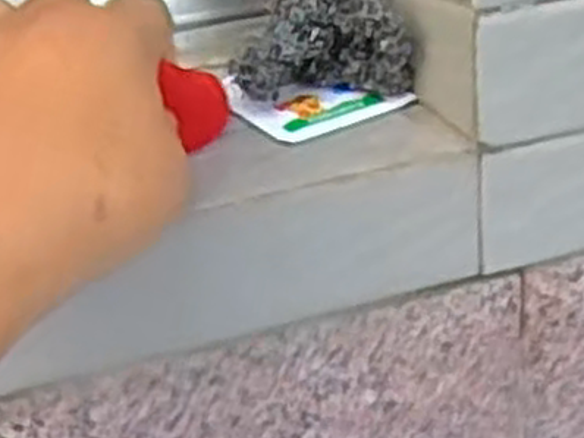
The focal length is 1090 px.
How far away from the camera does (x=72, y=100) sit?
10.99 inches

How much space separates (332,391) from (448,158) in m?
0.09

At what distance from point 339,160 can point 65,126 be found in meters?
0.12

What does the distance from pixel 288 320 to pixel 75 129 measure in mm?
121

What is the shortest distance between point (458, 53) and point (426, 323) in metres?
0.09

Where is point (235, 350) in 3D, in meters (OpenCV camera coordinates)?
(-0.019, 0.044, 0.363)

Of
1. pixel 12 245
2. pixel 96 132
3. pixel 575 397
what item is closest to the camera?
pixel 12 245

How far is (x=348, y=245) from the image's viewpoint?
363 millimetres

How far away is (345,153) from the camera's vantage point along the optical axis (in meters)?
0.37

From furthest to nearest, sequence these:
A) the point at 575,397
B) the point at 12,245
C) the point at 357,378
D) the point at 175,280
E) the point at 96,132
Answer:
1. the point at 575,397
2. the point at 357,378
3. the point at 175,280
4. the point at 96,132
5. the point at 12,245

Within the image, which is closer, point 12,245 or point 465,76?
point 12,245

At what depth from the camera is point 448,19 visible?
36.7 cm

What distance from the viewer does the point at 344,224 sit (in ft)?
1.18

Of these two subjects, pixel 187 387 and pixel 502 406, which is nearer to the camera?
pixel 187 387

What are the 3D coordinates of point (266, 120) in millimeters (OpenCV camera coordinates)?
(-9, -34, 383)

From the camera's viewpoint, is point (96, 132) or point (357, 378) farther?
point (357, 378)

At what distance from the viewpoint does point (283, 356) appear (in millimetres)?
370

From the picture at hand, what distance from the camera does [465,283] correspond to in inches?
15.30

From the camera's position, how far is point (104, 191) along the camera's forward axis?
0.27 meters

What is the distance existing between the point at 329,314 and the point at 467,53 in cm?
9.8

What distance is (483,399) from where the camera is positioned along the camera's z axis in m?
0.41

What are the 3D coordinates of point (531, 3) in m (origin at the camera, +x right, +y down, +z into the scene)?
(0.078, -0.070, 0.361)

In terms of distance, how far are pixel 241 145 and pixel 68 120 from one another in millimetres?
105
